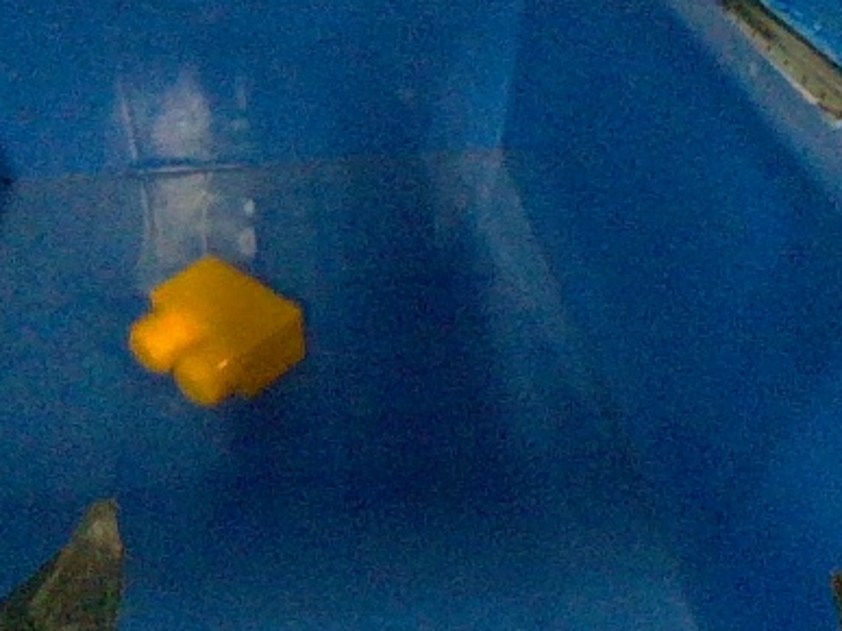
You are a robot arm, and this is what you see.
Along the approach direction, how far is the large deep blue bin at <479, 608> past the fingertips (centimeters)? Number only.
16.5
Sideways distance, fingertips to the large deep blue bin at <479, 608> (centimeters)? Number only. Positive means left.
-2.4
Hey, is the orange-yellow block at <218, 331> within 20 cm of your fingertips right now? Return a boolean.
False
